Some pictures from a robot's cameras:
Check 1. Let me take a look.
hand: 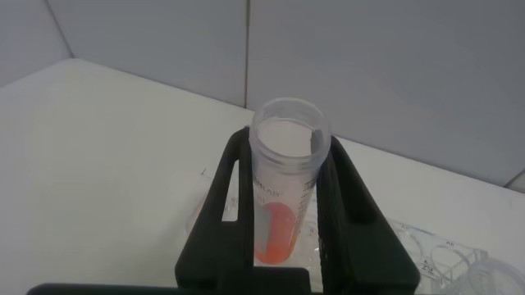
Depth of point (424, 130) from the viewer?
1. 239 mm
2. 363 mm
2.
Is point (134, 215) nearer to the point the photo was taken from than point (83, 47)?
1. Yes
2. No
1.
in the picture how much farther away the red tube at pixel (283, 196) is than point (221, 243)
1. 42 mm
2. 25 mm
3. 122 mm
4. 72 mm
1.
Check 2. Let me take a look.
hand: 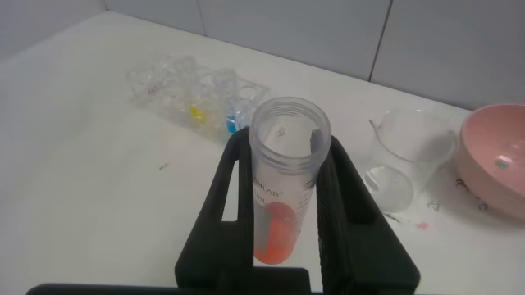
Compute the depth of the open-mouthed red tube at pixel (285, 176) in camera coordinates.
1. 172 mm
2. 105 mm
2.
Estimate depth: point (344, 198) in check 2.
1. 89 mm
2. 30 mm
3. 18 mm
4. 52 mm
1.
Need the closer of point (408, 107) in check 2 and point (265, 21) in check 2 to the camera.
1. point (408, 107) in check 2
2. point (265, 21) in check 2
1.
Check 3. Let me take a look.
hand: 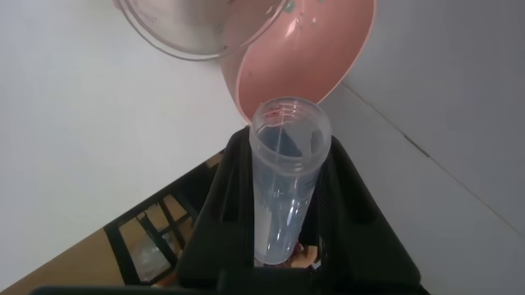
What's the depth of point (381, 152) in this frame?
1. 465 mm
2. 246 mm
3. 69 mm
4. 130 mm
1.
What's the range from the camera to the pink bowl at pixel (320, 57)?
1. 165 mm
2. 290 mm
2.
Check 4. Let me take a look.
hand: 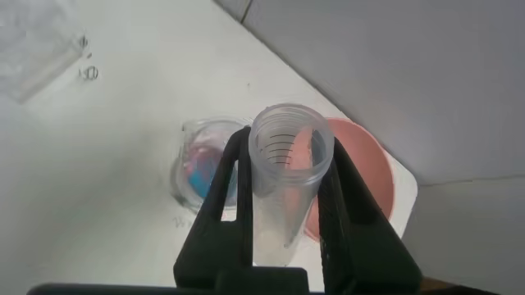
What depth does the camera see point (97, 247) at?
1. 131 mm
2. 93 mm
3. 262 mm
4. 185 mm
3.
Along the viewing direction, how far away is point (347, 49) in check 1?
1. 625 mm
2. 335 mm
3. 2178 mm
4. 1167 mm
2.
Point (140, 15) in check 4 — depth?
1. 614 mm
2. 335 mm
2.
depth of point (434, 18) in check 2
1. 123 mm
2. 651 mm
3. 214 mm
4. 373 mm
4.
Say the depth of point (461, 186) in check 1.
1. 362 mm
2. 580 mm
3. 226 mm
1.
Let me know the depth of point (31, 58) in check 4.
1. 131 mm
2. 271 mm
2.
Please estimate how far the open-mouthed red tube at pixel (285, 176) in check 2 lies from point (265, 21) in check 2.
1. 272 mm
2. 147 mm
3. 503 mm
3.
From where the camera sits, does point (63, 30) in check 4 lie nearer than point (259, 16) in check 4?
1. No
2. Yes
2.
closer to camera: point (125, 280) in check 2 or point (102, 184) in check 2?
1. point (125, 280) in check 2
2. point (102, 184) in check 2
1.
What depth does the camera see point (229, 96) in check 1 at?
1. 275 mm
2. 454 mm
2.
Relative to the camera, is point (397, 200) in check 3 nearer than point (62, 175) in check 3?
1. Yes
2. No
2.
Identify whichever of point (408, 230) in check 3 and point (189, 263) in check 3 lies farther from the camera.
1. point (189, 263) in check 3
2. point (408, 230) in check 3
2.
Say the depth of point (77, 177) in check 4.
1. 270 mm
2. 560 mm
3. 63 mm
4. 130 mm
1.
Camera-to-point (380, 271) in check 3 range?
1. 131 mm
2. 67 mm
2.
